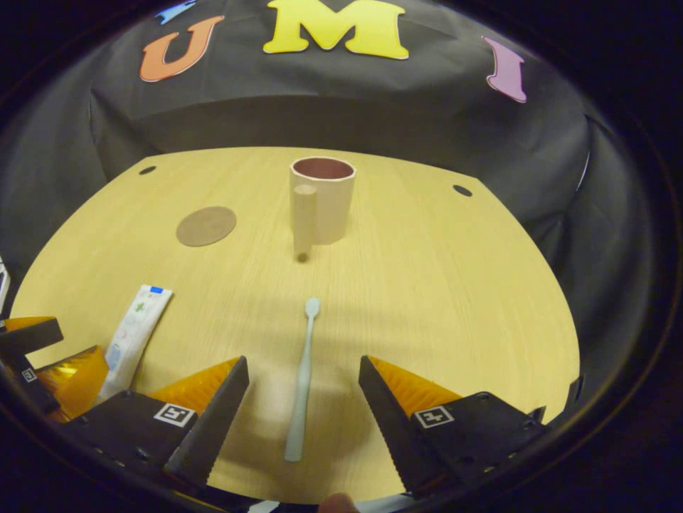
the toothpaste tube located at (132, 338) depth from viewpoint (millimetres): 150
Euclidean the toothpaste tube located at (132, 338)–the spot at (135, 277) (millimetres): 111
the spot at (457, 306) depth estimate (millimetres): 256
front-most of the spot at (424, 234), the pale toothbrush located at (302, 378): pale toothbrush located at (302, 378)
nearer item, the spot at (265, 333) vs the spot at (463, 134): spot at (265, 333)
real distance the spot at (453, 165) to the pale toothbrush located at (302, 378) (millimetres): 676
